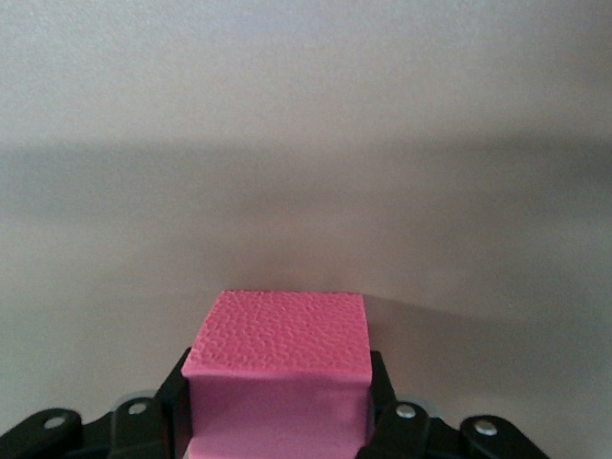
The distance separating the surface at <191, 155> and the surface at <77, 394> is roughly 13.8 cm.
The distance from the camera to the surface at <461, 286> comes out to 17.5 cm.
The straight-line distance between the surface at <459, 442> and the surface at <505, 171> is 9.7 cm.
